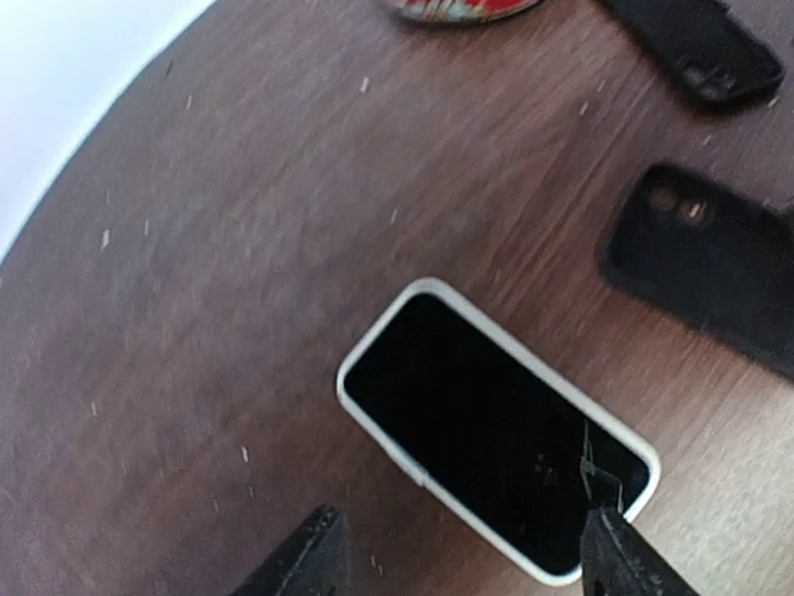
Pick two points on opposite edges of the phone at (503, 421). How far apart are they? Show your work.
Physical size ≈ 7.8 cm
Edge pixels: (440, 499), (547, 367)
Size in pixels = √((547 − 440)² + (499 − 367)²) = 170 px
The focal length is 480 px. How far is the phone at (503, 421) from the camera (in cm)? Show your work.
Depth = focal length × physical size / size in pixels = 480 × 7.8 / 170 = 22.0 cm
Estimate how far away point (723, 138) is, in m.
0.24
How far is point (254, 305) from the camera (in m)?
0.27
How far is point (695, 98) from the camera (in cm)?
25.2
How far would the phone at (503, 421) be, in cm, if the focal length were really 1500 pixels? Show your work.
Depth = focal length × physical size / size in pixels = 1500 × 7.8 / 170 = 68.8 cm
